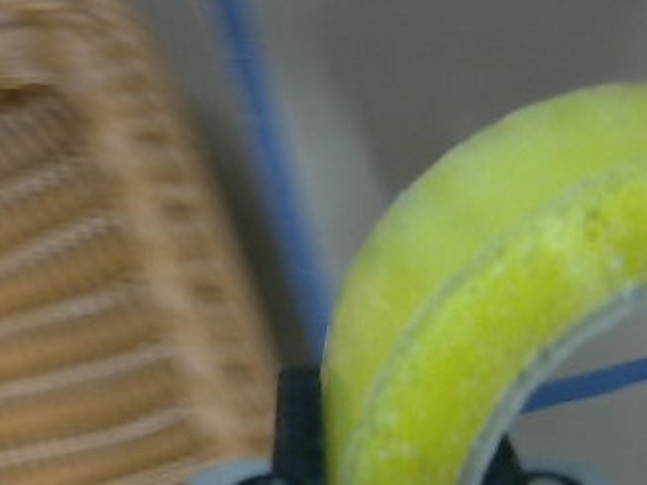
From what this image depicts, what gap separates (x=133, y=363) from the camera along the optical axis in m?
0.30

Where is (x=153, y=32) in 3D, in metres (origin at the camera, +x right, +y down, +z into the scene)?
(-0.055, -0.067, 0.293)

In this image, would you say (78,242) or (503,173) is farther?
(78,242)

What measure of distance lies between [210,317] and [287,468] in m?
0.14

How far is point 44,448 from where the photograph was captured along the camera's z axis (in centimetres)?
31.4

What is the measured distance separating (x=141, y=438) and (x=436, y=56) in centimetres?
16.0

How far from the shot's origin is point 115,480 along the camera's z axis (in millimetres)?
317

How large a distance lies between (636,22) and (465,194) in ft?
0.67

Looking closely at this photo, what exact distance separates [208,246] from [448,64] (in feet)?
0.35

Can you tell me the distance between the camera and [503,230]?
109mm

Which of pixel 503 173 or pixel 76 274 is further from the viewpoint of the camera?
pixel 76 274

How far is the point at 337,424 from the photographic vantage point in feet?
0.41

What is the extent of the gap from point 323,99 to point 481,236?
19.7 cm

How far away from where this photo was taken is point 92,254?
0.30m

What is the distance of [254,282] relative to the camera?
0.32 meters

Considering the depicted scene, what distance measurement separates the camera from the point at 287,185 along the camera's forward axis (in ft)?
1.01

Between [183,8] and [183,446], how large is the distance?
5.68 inches

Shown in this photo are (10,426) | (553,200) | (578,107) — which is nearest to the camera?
(553,200)

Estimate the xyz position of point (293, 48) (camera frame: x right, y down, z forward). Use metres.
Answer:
(-0.010, -0.063, 0.297)

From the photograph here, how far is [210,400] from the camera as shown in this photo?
27.9 cm

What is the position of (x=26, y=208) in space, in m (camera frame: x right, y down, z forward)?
(-0.094, -0.011, 0.292)

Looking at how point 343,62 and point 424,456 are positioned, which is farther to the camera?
point 343,62

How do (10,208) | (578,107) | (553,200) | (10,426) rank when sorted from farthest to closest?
(10,426) > (10,208) > (578,107) > (553,200)
